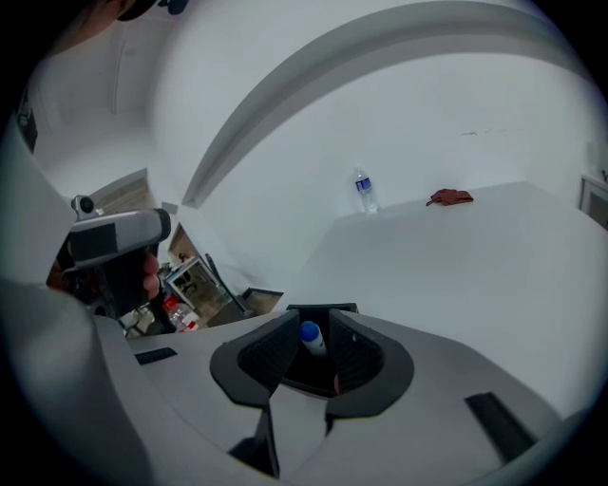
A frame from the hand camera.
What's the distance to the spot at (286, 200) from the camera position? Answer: Roughly 32in
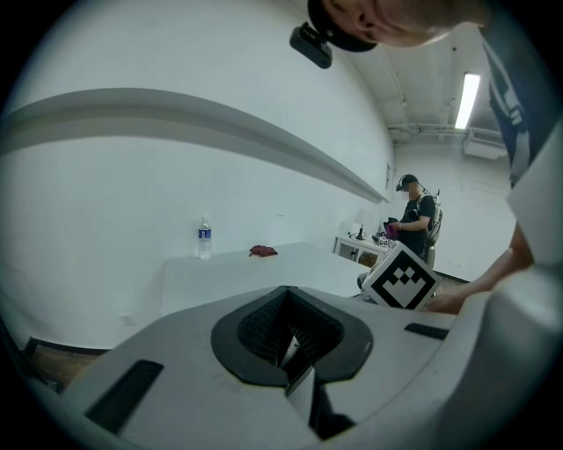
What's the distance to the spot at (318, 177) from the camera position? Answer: Roughly 42in
